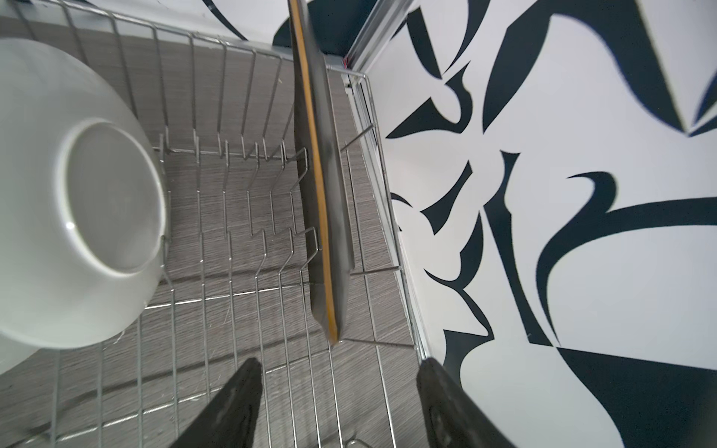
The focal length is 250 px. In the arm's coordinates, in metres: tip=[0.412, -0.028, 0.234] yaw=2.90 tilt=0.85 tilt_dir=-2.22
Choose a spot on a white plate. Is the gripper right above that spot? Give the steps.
White plate: at (83, 217)
Going straight down, the gripper lands at: (262, 329)
Offset right in the picture: about -0.121 m
Offset up in the picture: about 0.069 m
Picture right, in the arm's axes = (cos(yaw), sin(yaw)) = (cos(2.90), sin(2.90)) = (-0.971, 0.239)
Picture up, in the arm's axes = (-sin(yaw), cos(yaw)) = (-0.239, -0.971)
Move = offset right * picture right + offset up * picture up = -0.121 * (-0.971, 0.239) + 0.069 * (-0.239, -0.971) = (0.101, -0.096) m
Goal = tip + move = (0.412, -0.028) + (0.101, -0.096) = (0.513, -0.124) m
Distance to move = sqrt(0.101^2 + (-0.096)^2) = 0.139 m
Lined up (within 0.02 m)? 0.139 >= 0.02, so no
